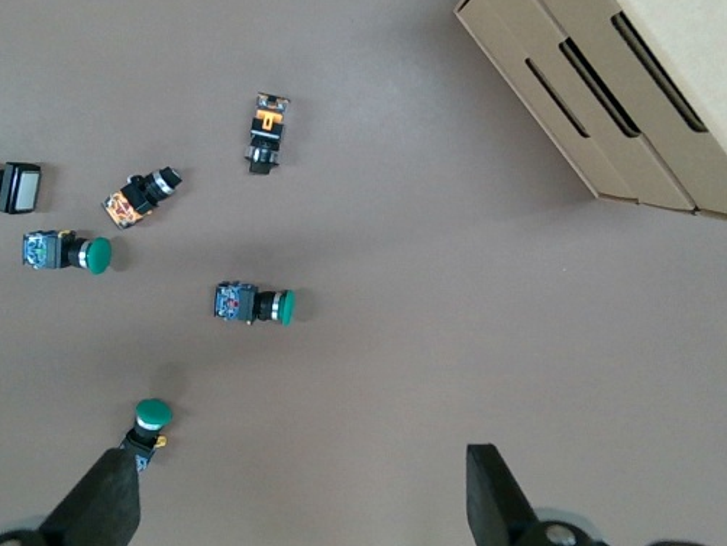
Operator: What is the depth value of the green buttons at pixel (258, 304)?
Robot: 57.4 cm
Operator: Find the depth of pixel (47, 275).
Robot: 57.9 cm
Operator: What's the z-distance of pixel (719, 312) from the camera?
Robot: 62.4 cm
Operator: From where this photo was taken, how far away is pixel (365, 113)?
Robot: 56.1 cm
Operator: What is the depth value of pixel (413, 410)?
Robot: 63.3 cm
Operator: Would pixel (270, 420) be more than 30 cm from the camera in this shot? Yes or no?
Robot: yes
Operator: Pixel (368, 393) is how far from the green buttons at pixel (258, 304)?
Robot: 16.0 cm
